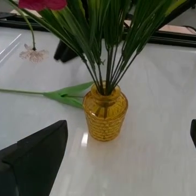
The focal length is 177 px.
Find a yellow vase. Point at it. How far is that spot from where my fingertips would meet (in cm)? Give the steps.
Where the fingertips would meet: pixel (129, 130), depth ≈ 11.0 cm
Yellow vase: pixel (104, 114), depth ≈ 27.7 cm
Forward = object depth − fingertip depth = 27.7 − 11.0 = 16.7 cm
Right of the fingertips ≈ -2.3 cm
Down from the fingertips ≈ 0.3 cm
Distance = √(forward² + right² + down²) = √(16.7² + (-2.3)² + 0.3²) = 16.9 cm
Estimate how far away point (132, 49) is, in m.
0.197
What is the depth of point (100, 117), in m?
0.278
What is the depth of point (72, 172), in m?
0.280
